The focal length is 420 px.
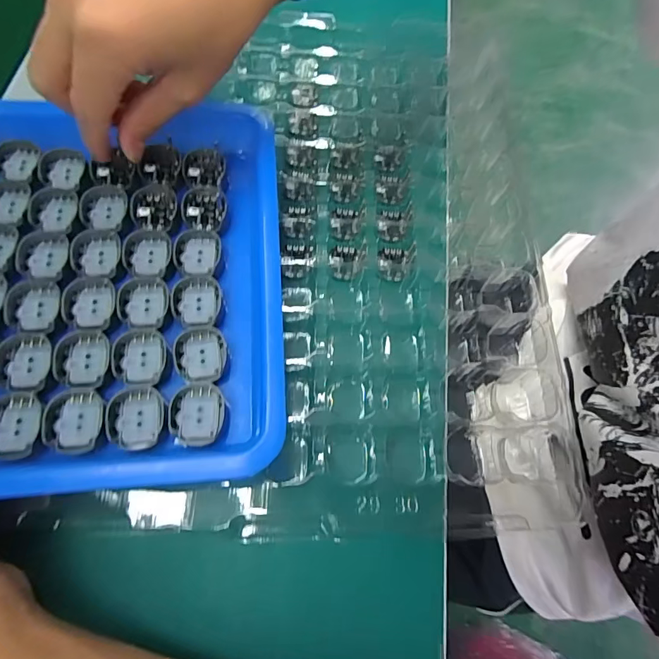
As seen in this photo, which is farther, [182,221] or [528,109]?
[528,109]

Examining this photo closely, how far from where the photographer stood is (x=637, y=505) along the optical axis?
244mm

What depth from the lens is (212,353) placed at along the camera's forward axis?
0.211 meters

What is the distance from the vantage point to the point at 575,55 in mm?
1432

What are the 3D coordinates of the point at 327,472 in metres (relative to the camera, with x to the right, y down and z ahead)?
(-0.001, 0.070, 0.204)

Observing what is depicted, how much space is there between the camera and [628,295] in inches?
10.92

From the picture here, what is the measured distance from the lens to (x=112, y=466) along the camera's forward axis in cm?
17.7

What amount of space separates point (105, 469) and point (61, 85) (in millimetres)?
178

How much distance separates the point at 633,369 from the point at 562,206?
3.638ft

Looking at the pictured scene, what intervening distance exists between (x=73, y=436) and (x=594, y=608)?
14.79 inches

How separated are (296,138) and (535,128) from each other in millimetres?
1323

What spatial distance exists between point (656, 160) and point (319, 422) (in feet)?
4.870

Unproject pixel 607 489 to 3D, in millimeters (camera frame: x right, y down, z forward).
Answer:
(179, 103, 269)

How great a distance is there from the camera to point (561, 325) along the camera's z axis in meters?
0.373

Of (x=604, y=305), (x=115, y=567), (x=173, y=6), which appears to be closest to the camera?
(x=173, y=6)

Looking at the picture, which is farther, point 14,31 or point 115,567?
point 14,31

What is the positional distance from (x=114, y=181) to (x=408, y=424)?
0.718 feet

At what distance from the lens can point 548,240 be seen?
45.79 inches

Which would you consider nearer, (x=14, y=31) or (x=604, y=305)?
(x=604, y=305)

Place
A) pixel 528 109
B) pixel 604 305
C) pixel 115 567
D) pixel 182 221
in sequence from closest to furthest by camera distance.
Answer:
pixel 115 567, pixel 182 221, pixel 604 305, pixel 528 109

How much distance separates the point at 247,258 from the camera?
0.782 ft

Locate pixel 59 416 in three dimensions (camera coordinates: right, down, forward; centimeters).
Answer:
(-12.4, 4.0, 19.2)

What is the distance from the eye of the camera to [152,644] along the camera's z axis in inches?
7.17
